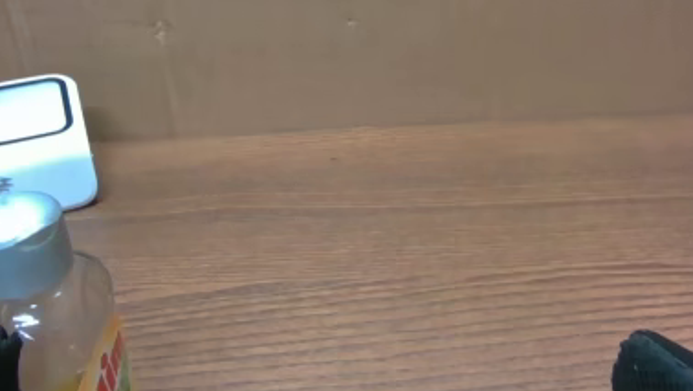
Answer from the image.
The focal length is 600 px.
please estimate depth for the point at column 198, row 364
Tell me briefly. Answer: The point at column 198, row 364 appears at a camera distance of 35.3 cm.
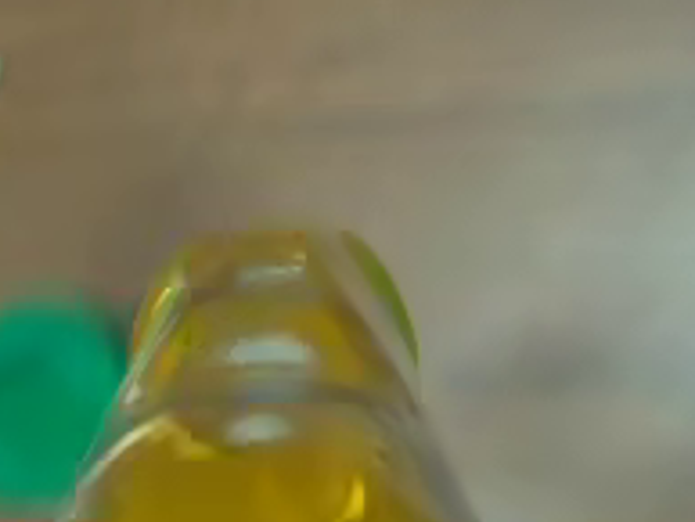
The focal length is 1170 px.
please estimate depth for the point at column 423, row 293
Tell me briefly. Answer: The point at column 423, row 293 appears at a camera distance of 41.2 cm.
